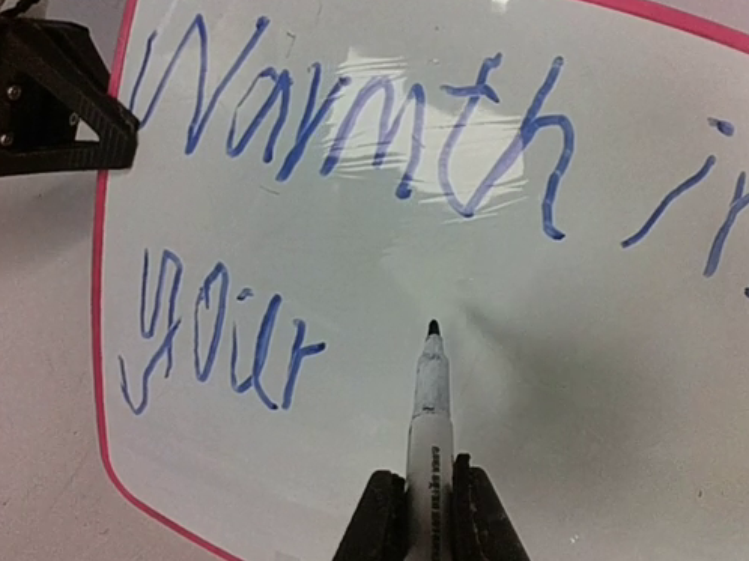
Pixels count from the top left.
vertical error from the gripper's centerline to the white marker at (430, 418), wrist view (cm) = up: 0.4
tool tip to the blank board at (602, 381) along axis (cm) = 5.4
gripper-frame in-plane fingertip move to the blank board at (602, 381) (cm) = right: 5.4, then down: 2.3
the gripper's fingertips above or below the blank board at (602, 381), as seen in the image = below
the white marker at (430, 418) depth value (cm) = 10.7
